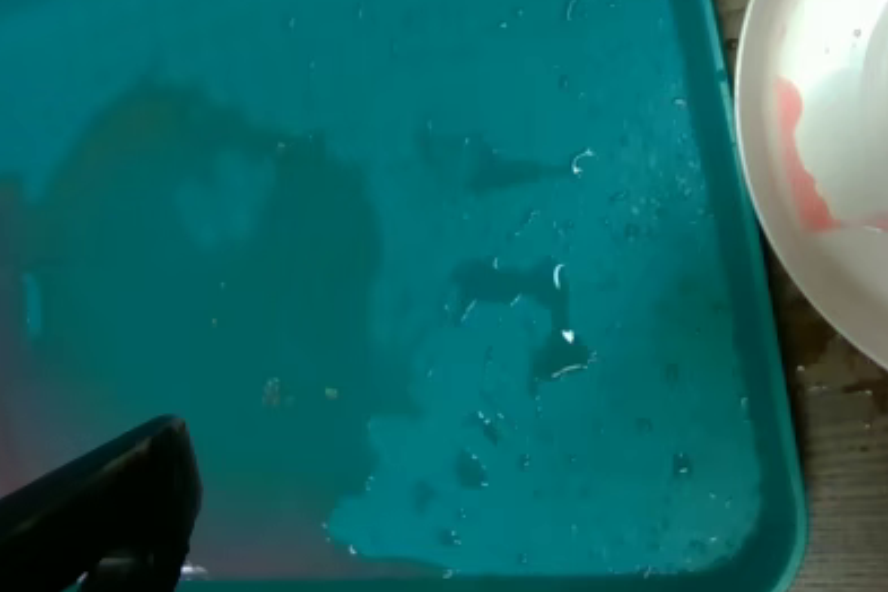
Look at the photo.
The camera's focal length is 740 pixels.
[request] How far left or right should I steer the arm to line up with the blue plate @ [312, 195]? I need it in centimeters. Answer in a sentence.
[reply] Laterally, the blue plate lies away from the gripper tips by 9.5 centimetres to the left.
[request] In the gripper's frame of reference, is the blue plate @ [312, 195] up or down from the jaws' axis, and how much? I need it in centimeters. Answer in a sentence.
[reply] In the gripper's frame, the vertical correction needed to align with the blue plate @ [312, 195] is 5.4 centimetres down.
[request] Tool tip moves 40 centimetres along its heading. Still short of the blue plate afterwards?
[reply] Nope.
